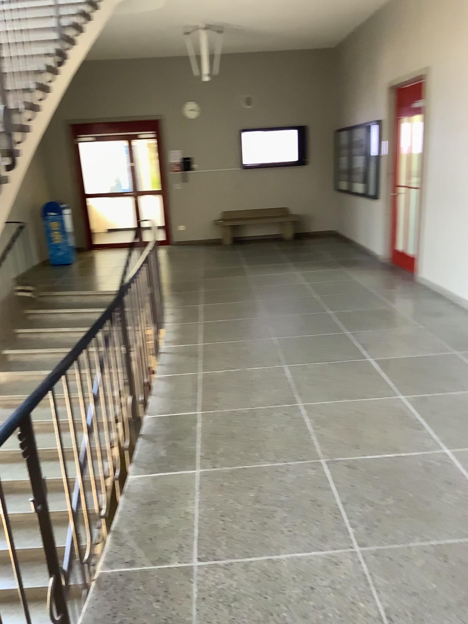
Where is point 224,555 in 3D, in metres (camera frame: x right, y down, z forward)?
(-0.04, 1.06, 2.20)

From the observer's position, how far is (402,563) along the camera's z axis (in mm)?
2098

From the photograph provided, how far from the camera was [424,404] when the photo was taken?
3375mm

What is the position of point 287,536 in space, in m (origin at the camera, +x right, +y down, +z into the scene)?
(0.24, 1.02, 2.29)

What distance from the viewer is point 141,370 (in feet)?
11.3

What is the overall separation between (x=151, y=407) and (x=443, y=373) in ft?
7.05

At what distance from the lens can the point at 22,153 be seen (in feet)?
11.3

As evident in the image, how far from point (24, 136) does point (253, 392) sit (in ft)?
7.71

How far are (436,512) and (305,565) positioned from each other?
704 mm

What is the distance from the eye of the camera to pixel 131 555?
2215 millimetres

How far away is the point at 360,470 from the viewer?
272 centimetres

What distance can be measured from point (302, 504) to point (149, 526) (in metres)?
0.73

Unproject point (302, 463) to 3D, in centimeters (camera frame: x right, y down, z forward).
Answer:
(38, 86, 282)

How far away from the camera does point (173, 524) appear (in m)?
2.41

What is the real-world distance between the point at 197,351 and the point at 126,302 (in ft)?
3.81

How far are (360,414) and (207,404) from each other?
103 centimetres

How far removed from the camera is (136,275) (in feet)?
12.5

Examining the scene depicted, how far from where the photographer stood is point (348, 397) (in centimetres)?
353
